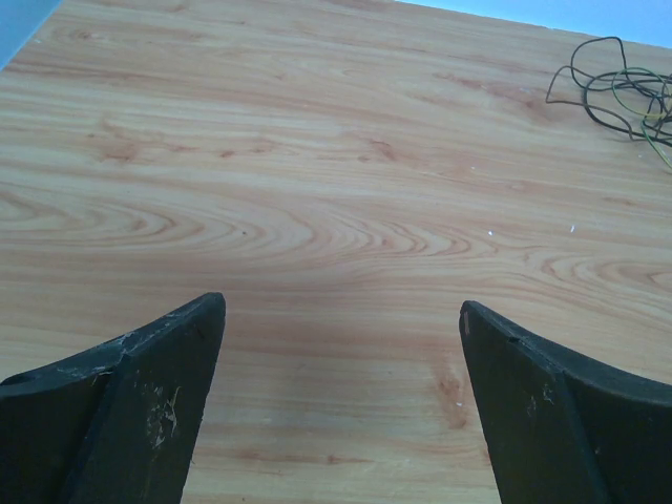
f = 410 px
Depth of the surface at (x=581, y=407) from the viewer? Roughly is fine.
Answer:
around 3 inches
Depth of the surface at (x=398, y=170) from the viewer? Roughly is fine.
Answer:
around 12 inches
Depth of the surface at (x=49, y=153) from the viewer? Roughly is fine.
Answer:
around 10 inches
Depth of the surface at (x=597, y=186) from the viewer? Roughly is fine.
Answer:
around 12 inches
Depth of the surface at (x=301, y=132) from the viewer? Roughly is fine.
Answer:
around 12 inches
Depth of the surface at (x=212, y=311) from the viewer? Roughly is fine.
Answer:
around 5 inches
